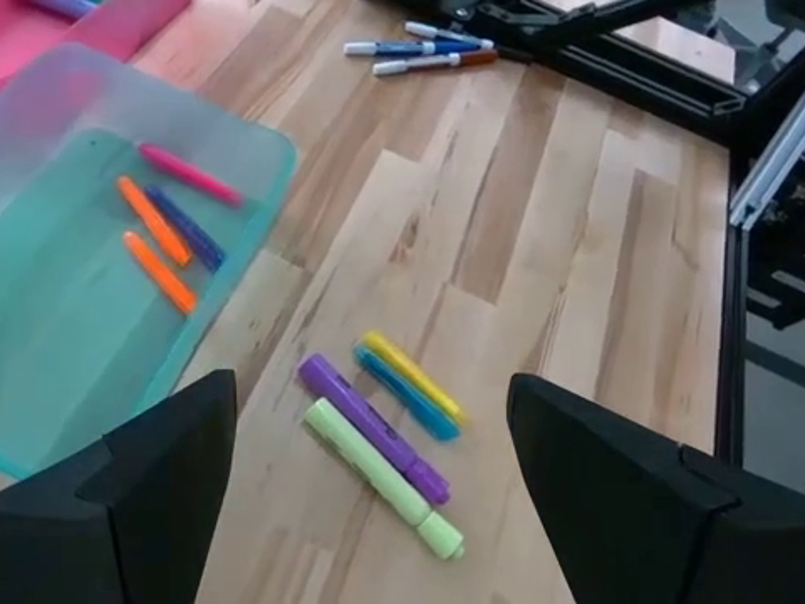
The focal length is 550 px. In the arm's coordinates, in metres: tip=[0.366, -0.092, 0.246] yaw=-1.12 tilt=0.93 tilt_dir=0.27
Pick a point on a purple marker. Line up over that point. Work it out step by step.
Purple marker: at (324, 380)
Spot straight below the gripper: (257, 559)
Error right in the picture ≈ 0.033 m
Error up in the picture ≈ 0.103 m
Picture right, in the arm's axes = (cos(yaw), sin(yaw)) = (cos(-1.12), sin(-1.12)) = (0.436, -0.900)
Picture up, in the arm's axes = (-sin(yaw), cos(yaw)) = (0.900, 0.436)
Move = error right · picture right + error up · picture up = 0.033 · (0.436, -0.900) + 0.103 · (0.900, 0.436) = (0.107, 0.015) m
Target = tip + move = (0.366, -0.092) + (0.107, 0.015) = (0.473, -0.077) m
Length of the move = √(0.107² + 0.015²) = 0.108 m
Lined up to begin with (within 0.02 m)? 0.108 ≥ 0.02, so no
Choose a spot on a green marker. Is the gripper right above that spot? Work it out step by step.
Green marker: at (443, 537)
Spot straight below the gripper: (257, 559)
Error right in the picture ≈ 0.105 m
Error up in the picture ≈ 0.012 m
Picture right, in the arm's axes = (cos(yaw), sin(yaw)) = (cos(-1.12), sin(-1.12)) = (0.436, -0.900)
Picture up, in the arm's axes = (-sin(yaw), cos(yaw)) = (0.900, 0.436)
Move = error right · picture right + error up · picture up = 0.105 · (0.436, -0.900) + 0.012 · (0.900, 0.436) = (0.057, -0.089) m
Target = tip + move = (0.366, -0.092) + (0.057, -0.089) = (0.423, -0.181) m
Length of the move = √(0.057² + (-0.089)²) = 0.106 m
Lined up (within 0.02 m)? 0.106 ≥ 0.02, so no
